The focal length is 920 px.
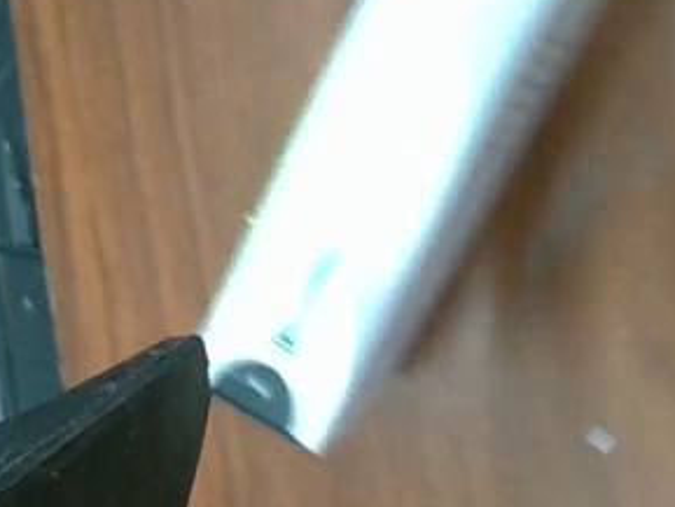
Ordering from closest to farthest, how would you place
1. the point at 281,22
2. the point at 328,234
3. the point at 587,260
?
the point at 328,234 < the point at 587,260 < the point at 281,22

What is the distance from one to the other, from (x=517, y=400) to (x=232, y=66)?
119mm

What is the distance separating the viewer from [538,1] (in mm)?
169

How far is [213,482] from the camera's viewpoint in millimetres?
276

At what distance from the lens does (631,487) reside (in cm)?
22.8

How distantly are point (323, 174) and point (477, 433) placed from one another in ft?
0.30

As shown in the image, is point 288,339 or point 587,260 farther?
point 587,260

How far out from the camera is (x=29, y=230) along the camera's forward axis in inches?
12.08

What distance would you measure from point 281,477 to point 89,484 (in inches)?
6.38

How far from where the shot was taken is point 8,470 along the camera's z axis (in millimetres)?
96

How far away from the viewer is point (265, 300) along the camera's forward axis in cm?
19.7

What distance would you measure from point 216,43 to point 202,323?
79mm

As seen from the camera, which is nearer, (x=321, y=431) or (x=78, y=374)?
(x=321, y=431)

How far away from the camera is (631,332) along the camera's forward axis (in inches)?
8.80

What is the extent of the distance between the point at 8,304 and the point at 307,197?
15.6 cm

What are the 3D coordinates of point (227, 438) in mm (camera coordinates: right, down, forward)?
(-31, 53, 273)

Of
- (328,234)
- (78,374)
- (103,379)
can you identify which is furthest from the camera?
(78,374)

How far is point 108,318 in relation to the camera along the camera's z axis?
283 millimetres

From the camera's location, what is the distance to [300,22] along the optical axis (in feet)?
0.81

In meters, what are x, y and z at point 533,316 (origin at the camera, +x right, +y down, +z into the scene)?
(0.051, 0.016, 0.233)

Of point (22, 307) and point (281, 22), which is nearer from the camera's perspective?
point (281, 22)

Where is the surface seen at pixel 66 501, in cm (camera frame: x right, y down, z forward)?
(-2.9, 2.7, 10.4)

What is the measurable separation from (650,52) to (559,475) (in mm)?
110
